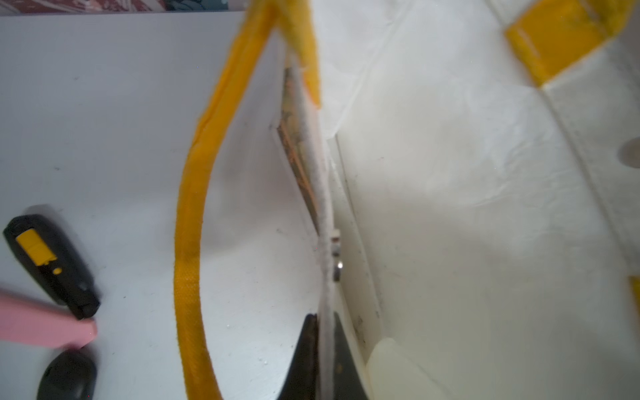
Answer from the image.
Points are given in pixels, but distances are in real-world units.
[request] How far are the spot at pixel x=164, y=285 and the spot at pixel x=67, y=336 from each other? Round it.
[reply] roughly 8cm
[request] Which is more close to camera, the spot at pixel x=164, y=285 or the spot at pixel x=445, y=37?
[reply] The spot at pixel x=445, y=37.
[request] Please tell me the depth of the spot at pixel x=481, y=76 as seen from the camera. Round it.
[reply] The camera is 12cm from the spot at pixel x=481, y=76.
